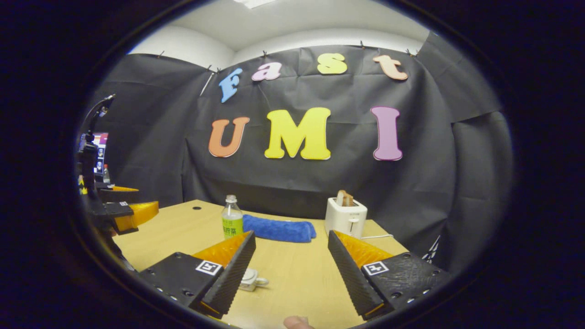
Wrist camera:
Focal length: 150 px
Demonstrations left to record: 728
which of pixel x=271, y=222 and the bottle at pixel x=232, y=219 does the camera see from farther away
Pixel x=271, y=222.
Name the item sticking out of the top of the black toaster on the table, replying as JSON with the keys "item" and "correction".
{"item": "something brown that looks like bread", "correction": "the toaster is white, not black"}
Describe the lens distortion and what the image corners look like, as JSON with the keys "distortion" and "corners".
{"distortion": "strong fisheye curvature", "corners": "black"}
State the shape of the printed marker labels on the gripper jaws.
Roughly square
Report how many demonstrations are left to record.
728 demonstrations
